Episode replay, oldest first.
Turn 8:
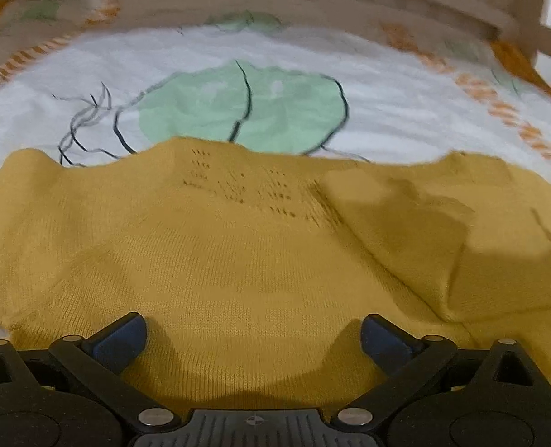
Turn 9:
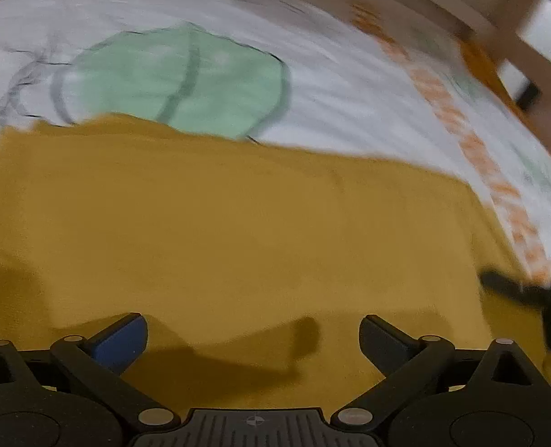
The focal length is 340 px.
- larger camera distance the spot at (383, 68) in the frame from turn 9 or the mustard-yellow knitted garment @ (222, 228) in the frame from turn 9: spot at (383, 68) in the frame from turn 9
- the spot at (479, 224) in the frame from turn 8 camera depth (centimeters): 18.4
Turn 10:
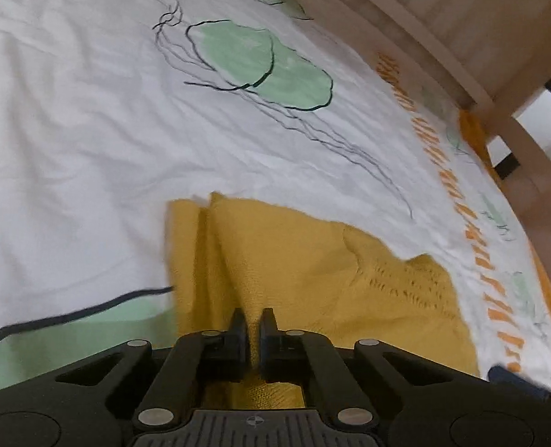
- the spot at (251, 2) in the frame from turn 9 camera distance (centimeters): 52.6
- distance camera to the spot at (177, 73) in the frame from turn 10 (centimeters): 29.1
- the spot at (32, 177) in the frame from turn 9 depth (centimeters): 16.4
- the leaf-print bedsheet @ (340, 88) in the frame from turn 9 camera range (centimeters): 37.1
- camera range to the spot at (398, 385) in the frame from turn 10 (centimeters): 6.9
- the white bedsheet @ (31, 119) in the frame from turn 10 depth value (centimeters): 15.6
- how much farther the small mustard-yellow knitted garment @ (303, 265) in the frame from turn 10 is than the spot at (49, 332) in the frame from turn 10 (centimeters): 7.7
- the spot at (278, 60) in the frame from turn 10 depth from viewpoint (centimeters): 47.1
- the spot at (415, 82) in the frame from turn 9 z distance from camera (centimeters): 52.5
